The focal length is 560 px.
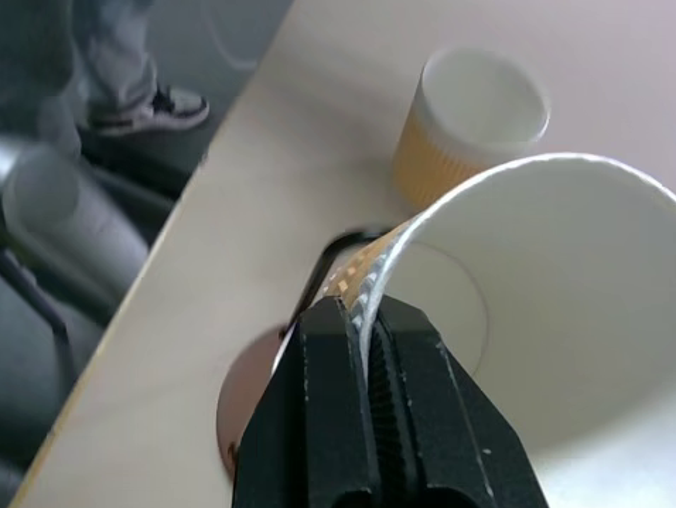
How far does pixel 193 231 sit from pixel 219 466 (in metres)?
0.128

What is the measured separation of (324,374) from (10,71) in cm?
91.5

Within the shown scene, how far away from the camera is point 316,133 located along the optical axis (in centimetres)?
37.0

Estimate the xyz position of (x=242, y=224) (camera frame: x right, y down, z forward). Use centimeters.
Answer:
(-5.6, -1.7, 32.7)

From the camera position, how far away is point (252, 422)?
66mm

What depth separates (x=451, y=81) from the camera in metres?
0.319

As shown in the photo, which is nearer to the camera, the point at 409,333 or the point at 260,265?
the point at 409,333

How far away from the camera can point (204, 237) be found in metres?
0.316

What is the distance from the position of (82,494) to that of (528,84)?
1.010 feet

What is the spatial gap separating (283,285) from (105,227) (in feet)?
0.773

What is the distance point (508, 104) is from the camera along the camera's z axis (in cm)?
32.1

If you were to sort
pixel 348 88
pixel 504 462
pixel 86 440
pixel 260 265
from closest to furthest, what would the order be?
pixel 504 462, pixel 86 440, pixel 260 265, pixel 348 88

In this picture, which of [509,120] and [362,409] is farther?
[509,120]

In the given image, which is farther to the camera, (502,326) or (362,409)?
(502,326)

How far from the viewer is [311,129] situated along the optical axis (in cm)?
37.1

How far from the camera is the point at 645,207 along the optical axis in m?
0.093

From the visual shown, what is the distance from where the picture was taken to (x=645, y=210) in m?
0.093

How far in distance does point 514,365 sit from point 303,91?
0.281m

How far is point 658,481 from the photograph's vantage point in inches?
4.01

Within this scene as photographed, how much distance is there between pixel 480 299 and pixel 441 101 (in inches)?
7.64

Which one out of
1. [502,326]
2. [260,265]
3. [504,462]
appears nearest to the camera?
[504,462]

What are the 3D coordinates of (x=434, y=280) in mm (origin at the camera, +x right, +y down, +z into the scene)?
(25, 7, 151)

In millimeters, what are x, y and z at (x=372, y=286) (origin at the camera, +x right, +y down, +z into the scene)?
(5, 5, 82)
